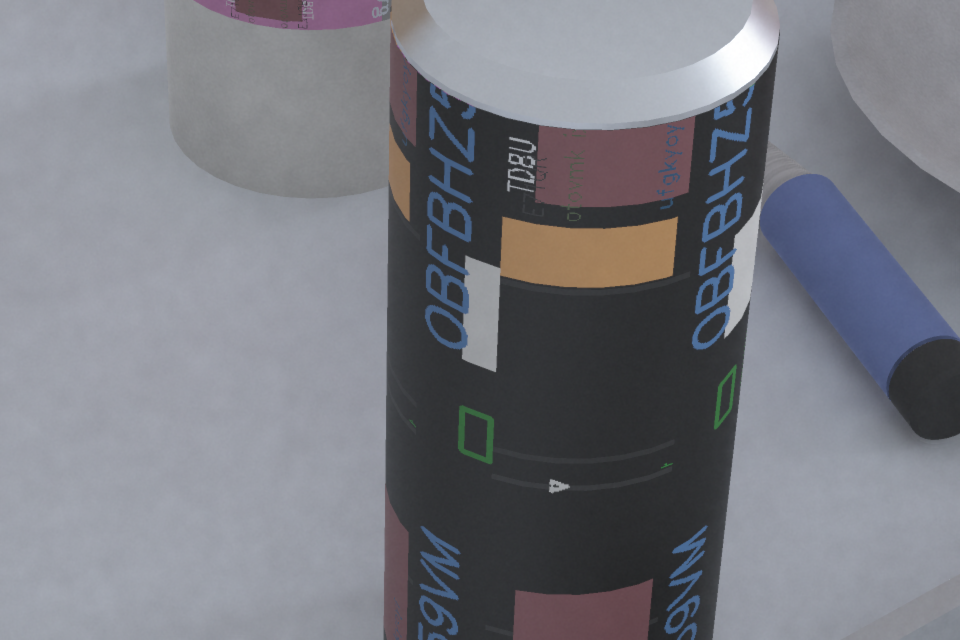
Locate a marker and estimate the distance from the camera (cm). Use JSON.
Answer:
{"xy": [864, 294], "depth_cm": 53.0}

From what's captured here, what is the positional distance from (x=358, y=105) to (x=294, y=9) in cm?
2.6

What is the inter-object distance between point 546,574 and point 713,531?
0.029 meters

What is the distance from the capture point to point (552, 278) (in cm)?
38.5

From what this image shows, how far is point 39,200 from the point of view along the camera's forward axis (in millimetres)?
572

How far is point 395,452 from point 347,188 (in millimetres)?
156

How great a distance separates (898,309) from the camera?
20.65 inches

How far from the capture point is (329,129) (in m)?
0.565

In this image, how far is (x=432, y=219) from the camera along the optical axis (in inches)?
15.34

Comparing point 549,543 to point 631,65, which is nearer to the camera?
point 631,65

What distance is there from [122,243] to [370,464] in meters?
0.082

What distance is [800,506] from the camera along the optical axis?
1.662 ft

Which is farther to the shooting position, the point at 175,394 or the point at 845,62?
the point at 845,62

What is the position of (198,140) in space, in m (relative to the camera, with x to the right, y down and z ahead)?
(-0.057, -0.036, 0.578)

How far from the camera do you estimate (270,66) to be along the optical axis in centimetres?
55.6

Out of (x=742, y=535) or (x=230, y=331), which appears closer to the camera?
(x=742, y=535)

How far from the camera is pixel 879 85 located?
0.578 meters

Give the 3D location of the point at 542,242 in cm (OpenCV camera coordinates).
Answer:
(0.8, -1.0, 38.1)
